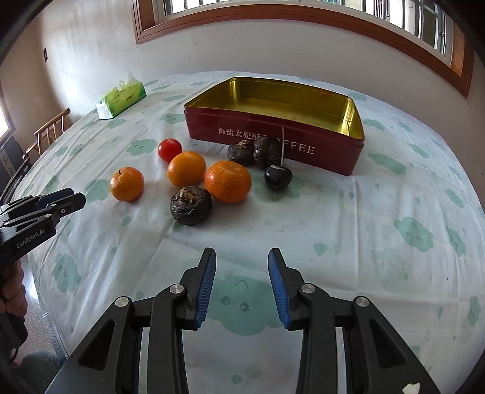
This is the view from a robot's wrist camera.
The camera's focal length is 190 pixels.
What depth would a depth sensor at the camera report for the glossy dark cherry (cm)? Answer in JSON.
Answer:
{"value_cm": 17.4}
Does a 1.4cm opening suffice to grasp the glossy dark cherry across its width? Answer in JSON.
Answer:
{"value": false}
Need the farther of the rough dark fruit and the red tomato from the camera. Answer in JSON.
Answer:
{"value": "red tomato"}
